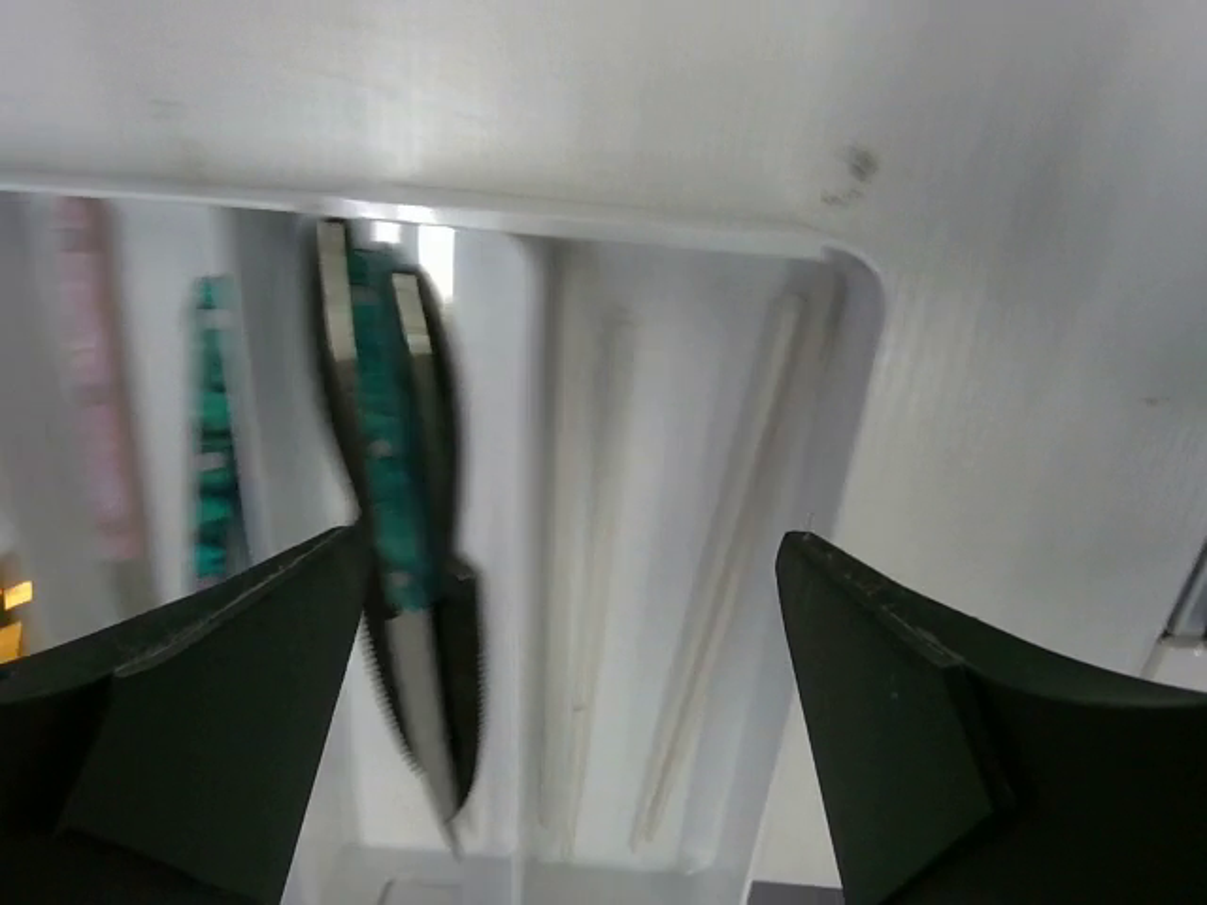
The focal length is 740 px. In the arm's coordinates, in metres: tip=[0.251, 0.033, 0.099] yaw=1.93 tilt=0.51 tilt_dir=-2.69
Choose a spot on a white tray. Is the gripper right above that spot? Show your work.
White tray: at (623, 227)
Where the gripper would land: (593, 418)
Gap right in the image ≈ 0.008 m
Gap up in the image ≈ 0.059 m
Image right, in the arm's axes = (cos(yaw), sin(yaw)) = (cos(1.93), sin(1.93)) = (-0.352, 0.936)
Image up, in the arm's axes = (-sin(yaw), cos(yaw)) = (-0.936, -0.352)
Move = gap right × image right + gap up × image up = 0.008 × (-0.352, 0.936) + 0.059 × (-0.936, -0.352) = (-0.058, -0.013) m
Target = tip + move = (0.251, 0.033) + (-0.058, -0.013) = (0.193, 0.020) m
Distance to move = √((-0.058)² + (-0.013)²) = 0.059 m
Lined up (within 0.02 m)? 0.059 ≥ 0.02, so no
